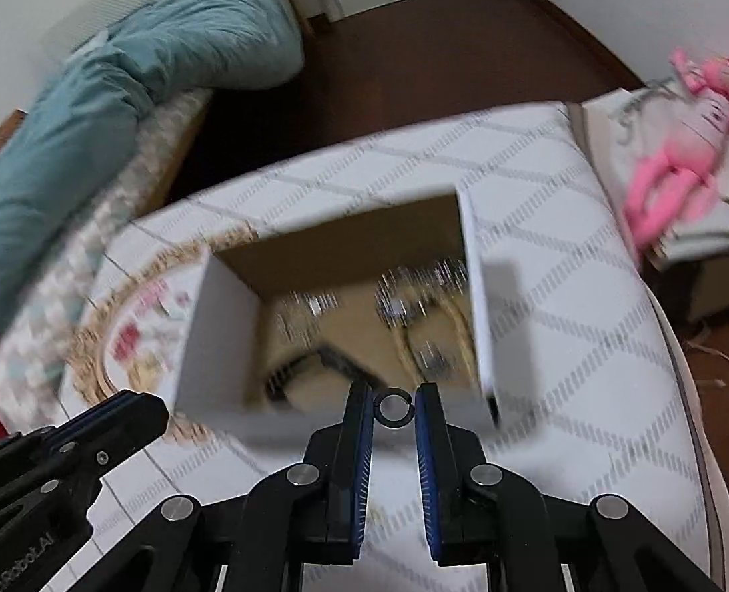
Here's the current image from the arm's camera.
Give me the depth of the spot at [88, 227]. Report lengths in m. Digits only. 0.518
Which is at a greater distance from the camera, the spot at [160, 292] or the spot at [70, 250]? spot at [70, 250]
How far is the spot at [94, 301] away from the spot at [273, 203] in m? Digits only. 0.270
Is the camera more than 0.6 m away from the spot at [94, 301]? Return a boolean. false
